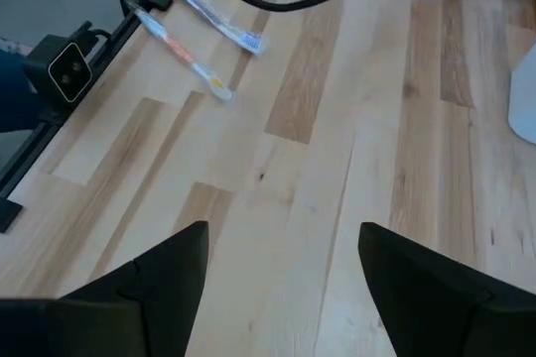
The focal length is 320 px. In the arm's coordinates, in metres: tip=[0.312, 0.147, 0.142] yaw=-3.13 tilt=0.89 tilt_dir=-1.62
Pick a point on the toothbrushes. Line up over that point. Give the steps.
Toothbrushes: pixel (183, 55)
Spot straight below the gripper: (251, 308)
Error right in the image ≈ -0.082 m
Error up in the image ≈ 0.268 m
Image right, in the arm's axes = (cos(yaw), sin(yaw)) = (cos(-3.13), sin(-3.13)) = (-1.000, -0.012)
Image up, in the arm's axes = (-sin(yaw), cos(yaw)) = (0.012, -1.000)
Move = error right · image right + error up · image up = -0.082 · (-1.000, -0.012) + 0.268 · (0.012, -1.000) = (0.085, -0.267) m
Goal = tip + move = (0.312, 0.147) + (0.085, -0.267) = (0.397, -0.120) m
Distance to move = √(0.085² + (-0.267)²) = 0.280 m
Lined up before moving (within 0.02 m)? 0.280 ≥ 0.02, so no
